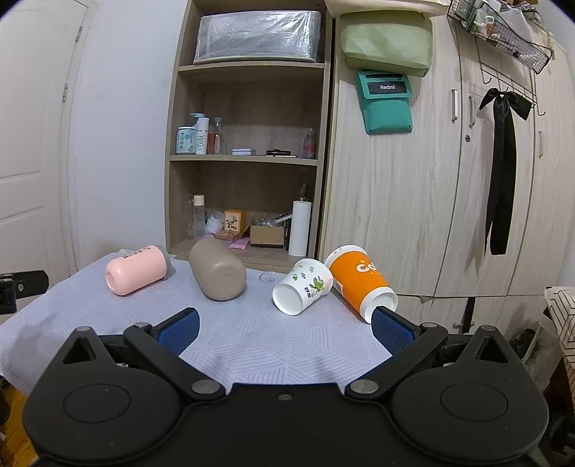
<question>Determine whether the white paper cup located at column 304, row 286 or the wood-grain wardrobe located at column 431, row 180 is closer to the camera. Reply in plain English.</question>
<answer>It's the white paper cup.</answer>
<question>Does the white paper cup located at column 304, row 286 stretch wider than 0.13 metres? Reply YES or NO.</question>
<answer>NO.</answer>
<question>wondering how long the white paper cup located at column 304, row 286 is
Reply in plain English.</question>
<answer>Looks like 0.100 metres.</answer>
<question>which one closer to camera, the orange paper cup located at column 361, row 282 or the open wooden shelf located at column 248, row 158? Reply in plain English.</question>
<answer>The orange paper cup is closer.</answer>
